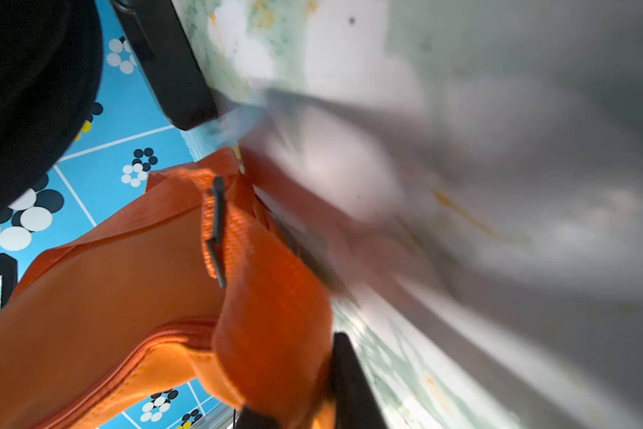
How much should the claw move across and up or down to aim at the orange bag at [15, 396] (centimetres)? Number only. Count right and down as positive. [-11, +4]
